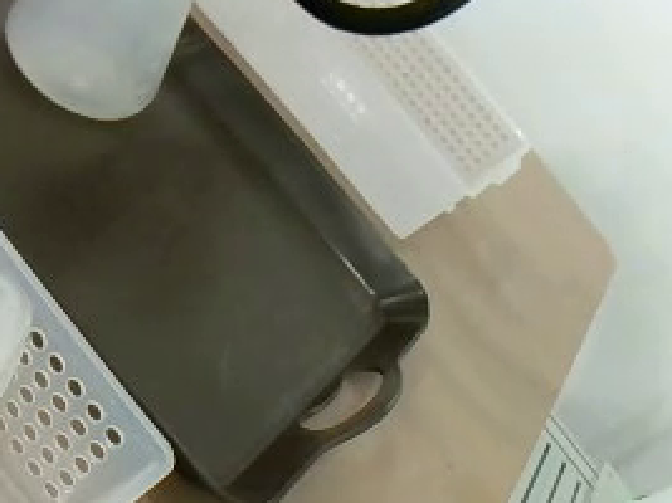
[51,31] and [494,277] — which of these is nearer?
[51,31]

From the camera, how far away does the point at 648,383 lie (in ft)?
5.71

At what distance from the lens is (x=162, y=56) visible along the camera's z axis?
1.777ft

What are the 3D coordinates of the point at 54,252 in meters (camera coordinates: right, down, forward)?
(-0.143, -0.001, 0.451)

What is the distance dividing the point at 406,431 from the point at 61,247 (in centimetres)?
25.0

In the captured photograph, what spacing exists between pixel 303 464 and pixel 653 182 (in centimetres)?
136.3

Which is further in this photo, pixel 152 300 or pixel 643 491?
pixel 643 491

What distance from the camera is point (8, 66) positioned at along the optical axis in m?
0.52

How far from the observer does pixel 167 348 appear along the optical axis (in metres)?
0.46

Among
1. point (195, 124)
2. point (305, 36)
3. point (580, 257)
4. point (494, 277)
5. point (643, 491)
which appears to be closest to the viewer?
point (195, 124)

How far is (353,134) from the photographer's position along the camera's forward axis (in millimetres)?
705

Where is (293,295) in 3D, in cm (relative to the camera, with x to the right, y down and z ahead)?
(-2.7, 2.7, 57.1)

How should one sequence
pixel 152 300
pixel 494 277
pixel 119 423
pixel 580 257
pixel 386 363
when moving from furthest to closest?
pixel 580 257 → pixel 494 277 → pixel 386 363 → pixel 152 300 → pixel 119 423

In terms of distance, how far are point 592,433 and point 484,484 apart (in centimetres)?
130.9

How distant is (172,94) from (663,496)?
66.6 centimetres

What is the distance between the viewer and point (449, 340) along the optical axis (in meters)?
0.68

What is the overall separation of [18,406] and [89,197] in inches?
6.92

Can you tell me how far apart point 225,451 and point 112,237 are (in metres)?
0.13

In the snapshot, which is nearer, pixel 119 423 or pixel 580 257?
pixel 119 423

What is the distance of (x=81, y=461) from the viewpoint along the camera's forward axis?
33.9cm

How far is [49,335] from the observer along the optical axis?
329 millimetres

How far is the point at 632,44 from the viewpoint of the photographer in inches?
62.43

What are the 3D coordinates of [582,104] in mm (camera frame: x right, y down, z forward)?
(462, -281, 1660)
